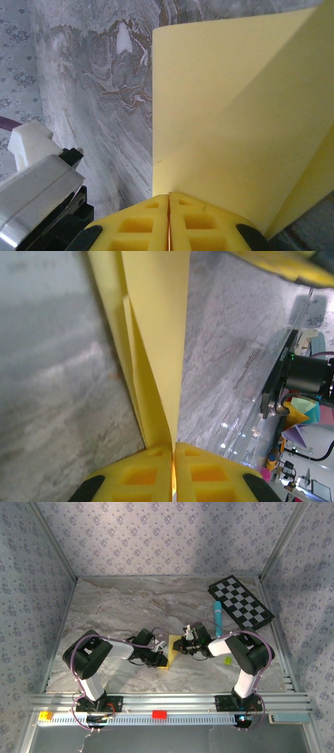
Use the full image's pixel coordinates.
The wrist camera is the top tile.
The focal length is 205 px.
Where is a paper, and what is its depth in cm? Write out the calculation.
Position in the image: (235, 120)
Opposite edges: (243, 18), (243, 216)
Apparent span = 216 - 18 = 198 px
Real span ≈ 6.2 cm
Depth = focal length · real span / apparent span = 205 · 6.2 / 198 = 6.4 cm
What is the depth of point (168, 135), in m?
0.095
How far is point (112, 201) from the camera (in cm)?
18.2
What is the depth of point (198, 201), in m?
0.081
